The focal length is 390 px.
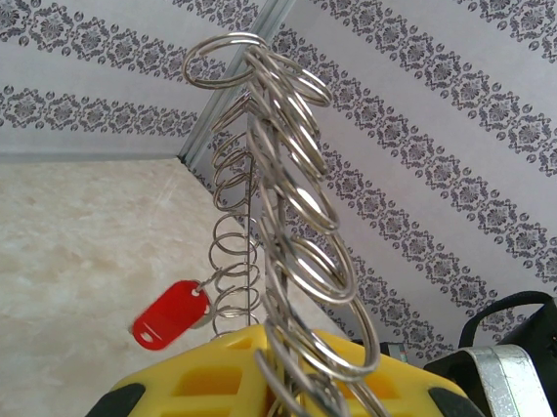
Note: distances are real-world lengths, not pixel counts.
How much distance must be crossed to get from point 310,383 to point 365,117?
0.735 m

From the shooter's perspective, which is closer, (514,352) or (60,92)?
(514,352)

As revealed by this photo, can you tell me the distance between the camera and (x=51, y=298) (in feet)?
1.490

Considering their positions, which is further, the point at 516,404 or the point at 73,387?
the point at 73,387

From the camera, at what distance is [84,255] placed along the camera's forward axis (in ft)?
1.737

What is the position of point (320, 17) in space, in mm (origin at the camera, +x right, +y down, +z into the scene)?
(84, -387, 769)

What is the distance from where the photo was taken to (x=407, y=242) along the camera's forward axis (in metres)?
0.737

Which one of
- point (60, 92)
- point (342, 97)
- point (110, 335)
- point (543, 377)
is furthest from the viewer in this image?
point (342, 97)

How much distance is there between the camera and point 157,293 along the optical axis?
554 millimetres

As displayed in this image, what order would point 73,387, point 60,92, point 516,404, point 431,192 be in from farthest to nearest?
point 431,192 > point 60,92 > point 73,387 > point 516,404

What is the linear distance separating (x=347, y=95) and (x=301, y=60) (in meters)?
0.129

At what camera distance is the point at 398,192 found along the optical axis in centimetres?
73.6

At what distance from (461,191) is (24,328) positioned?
26.53 inches

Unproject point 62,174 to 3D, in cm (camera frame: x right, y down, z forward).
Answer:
(-35.4, -5.6, 62.9)

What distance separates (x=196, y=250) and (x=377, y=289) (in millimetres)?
370

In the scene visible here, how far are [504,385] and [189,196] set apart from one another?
2.364ft

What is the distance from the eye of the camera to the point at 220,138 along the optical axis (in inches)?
36.44

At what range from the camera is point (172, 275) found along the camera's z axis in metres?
0.597

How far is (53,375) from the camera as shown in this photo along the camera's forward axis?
0.392 meters

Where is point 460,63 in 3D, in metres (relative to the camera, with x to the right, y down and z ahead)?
(0.316, -0.251, 0.655)

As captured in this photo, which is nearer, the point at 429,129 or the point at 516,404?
the point at 516,404

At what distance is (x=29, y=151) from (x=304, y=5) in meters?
0.584

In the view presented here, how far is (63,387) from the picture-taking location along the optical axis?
0.389 meters
